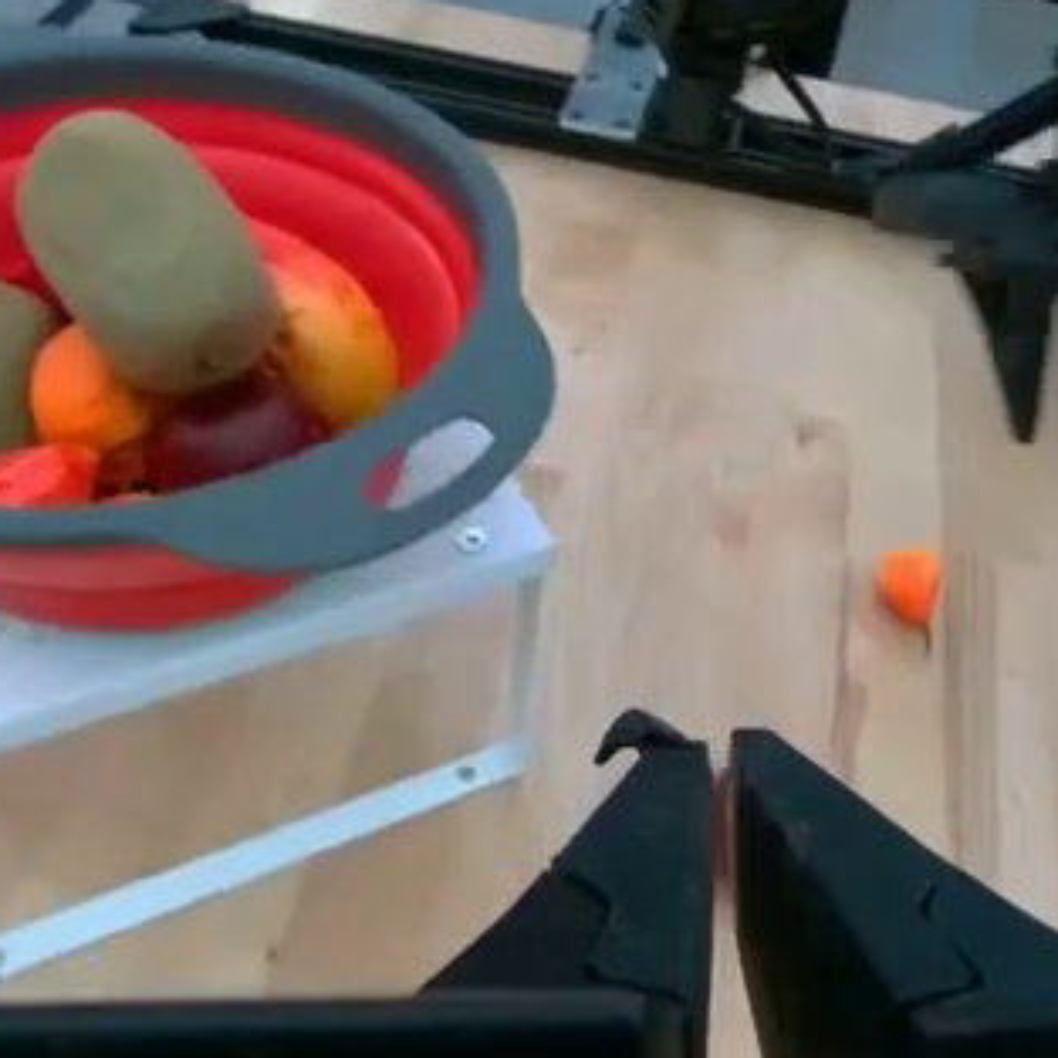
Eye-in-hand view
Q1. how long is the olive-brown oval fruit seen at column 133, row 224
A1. About 0.068 metres.

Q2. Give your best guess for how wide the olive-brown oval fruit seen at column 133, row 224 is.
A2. About 0.045 metres.

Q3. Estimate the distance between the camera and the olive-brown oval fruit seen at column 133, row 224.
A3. About 0.245 metres.

